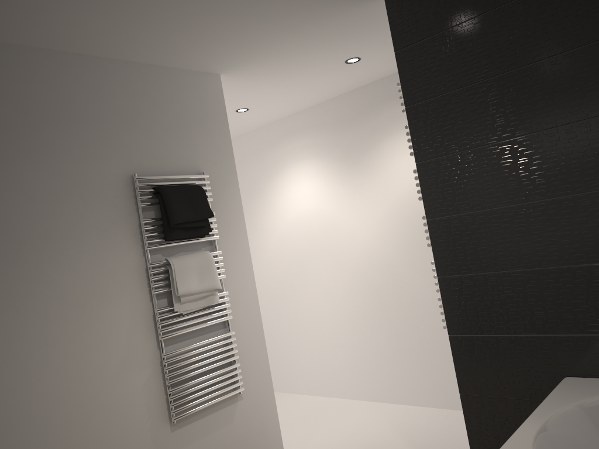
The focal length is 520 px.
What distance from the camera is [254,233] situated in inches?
200

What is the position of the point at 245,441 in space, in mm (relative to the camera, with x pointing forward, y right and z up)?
(2939, -307, -1329)

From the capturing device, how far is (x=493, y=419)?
2.35 meters

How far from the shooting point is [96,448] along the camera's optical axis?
2340 millimetres

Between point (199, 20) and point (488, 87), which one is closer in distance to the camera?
point (488, 87)

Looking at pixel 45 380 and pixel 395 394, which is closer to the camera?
pixel 45 380

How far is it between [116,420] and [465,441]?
2119 millimetres

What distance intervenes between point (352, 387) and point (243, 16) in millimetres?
3186

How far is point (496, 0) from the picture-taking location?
2.21 meters

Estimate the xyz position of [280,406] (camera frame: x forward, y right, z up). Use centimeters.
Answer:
(457, -17, -176)

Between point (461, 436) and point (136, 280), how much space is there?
227cm

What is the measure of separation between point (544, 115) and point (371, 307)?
2449 millimetres

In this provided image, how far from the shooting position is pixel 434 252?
2.49 metres

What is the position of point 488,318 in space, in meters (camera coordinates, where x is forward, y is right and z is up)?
(2.34, 0.85, -0.50)

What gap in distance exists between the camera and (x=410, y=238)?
12.9 ft

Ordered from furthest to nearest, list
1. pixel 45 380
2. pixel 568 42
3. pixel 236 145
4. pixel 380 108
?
pixel 236 145 > pixel 380 108 > pixel 45 380 > pixel 568 42

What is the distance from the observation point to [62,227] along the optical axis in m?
2.40

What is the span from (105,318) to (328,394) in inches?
105

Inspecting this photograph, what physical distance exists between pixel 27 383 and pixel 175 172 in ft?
4.15

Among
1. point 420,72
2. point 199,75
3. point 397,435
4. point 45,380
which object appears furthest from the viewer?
point 397,435

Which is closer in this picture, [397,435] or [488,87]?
[488,87]

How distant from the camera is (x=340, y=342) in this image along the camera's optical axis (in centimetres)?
445

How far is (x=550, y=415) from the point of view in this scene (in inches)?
70.1
